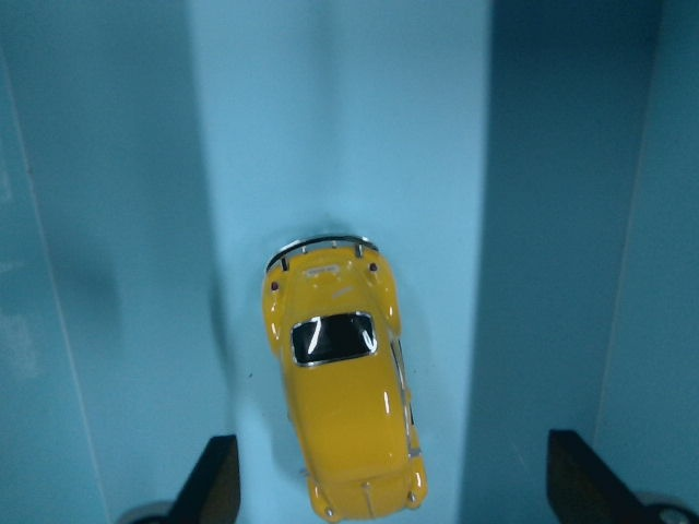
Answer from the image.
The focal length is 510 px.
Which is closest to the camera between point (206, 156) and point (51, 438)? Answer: Point (206, 156).
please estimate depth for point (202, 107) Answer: Roughly 17.1 centimeters.
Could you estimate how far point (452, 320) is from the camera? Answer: Roughly 20.3 centimeters.
